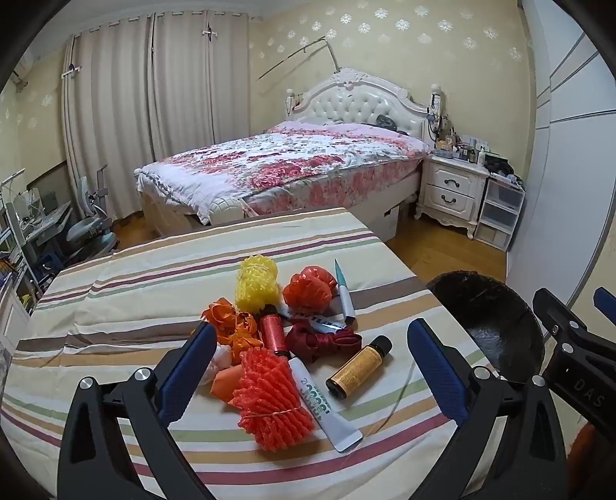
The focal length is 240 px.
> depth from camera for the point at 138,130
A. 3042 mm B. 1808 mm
B
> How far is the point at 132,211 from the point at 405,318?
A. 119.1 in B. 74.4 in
A
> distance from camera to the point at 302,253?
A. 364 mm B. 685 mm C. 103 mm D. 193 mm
A
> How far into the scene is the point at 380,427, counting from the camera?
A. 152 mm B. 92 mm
A
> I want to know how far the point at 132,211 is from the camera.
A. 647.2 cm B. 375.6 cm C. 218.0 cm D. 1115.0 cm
C
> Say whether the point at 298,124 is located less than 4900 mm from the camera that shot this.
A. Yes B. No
A
